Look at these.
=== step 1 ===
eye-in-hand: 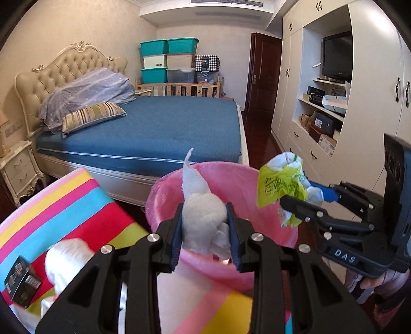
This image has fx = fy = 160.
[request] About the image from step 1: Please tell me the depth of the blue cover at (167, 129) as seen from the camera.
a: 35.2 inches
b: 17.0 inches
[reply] a: 35.2 inches
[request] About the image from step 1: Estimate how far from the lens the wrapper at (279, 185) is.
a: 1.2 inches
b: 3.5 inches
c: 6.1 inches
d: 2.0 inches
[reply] c: 6.1 inches
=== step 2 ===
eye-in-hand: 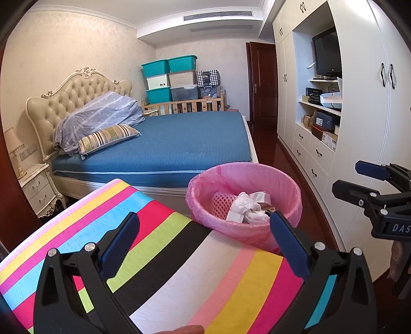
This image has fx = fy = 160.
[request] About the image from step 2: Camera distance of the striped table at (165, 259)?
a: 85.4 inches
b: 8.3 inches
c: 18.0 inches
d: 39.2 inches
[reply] b: 8.3 inches
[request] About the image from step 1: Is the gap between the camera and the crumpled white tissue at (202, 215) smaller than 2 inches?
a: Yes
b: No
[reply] b: No
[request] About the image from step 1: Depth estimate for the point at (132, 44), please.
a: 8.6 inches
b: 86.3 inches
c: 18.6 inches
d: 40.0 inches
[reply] b: 86.3 inches
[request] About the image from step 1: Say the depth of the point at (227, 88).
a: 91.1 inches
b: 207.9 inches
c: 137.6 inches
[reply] c: 137.6 inches
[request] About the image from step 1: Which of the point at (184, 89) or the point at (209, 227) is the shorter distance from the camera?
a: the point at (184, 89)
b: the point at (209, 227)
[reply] b: the point at (209, 227)
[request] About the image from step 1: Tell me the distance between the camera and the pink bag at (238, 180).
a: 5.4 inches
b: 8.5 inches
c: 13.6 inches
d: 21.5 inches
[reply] c: 13.6 inches
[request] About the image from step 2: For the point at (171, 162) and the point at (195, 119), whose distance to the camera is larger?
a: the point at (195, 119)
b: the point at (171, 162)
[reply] a: the point at (195, 119)
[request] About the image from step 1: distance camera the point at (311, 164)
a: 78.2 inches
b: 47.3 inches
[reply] b: 47.3 inches
